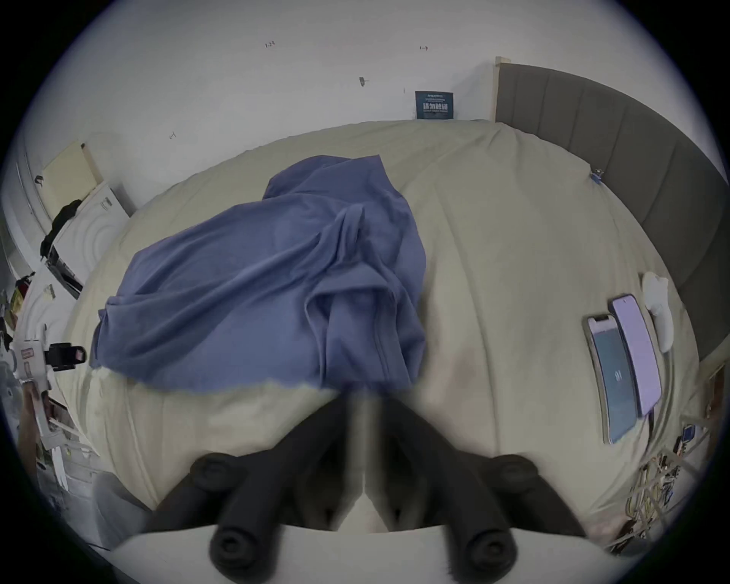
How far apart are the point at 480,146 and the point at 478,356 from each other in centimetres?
49.2

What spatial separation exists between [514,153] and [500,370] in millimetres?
494

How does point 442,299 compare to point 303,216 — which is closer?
point 442,299

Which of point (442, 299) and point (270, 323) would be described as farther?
point (442, 299)

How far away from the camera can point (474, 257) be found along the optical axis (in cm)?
21.4

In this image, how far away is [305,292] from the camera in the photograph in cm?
17.8

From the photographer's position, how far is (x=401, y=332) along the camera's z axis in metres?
0.147

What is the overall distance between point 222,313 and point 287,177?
223 mm

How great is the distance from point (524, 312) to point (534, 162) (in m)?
0.412

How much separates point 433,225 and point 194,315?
0.292 metres

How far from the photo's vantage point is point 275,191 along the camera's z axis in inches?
11.34

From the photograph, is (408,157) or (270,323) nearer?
(270,323)

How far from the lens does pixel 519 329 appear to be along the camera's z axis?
0.537 ft

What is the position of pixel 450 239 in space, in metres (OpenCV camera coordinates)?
(0.098, -0.061, 0.231)

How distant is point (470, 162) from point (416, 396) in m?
0.410

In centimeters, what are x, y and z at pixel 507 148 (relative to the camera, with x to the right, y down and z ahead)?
(34.4, -34.7, 37.1)

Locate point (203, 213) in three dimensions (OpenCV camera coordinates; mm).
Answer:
(-362, -176, 376)

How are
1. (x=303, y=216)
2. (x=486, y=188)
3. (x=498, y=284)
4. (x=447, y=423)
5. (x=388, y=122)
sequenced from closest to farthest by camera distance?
(x=447, y=423) < (x=498, y=284) < (x=303, y=216) < (x=486, y=188) < (x=388, y=122)

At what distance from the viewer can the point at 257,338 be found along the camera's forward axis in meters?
0.163

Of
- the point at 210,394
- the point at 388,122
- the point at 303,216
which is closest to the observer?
the point at 210,394

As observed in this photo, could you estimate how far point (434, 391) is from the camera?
5.80 inches

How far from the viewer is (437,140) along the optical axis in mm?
431

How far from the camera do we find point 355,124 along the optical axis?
665mm
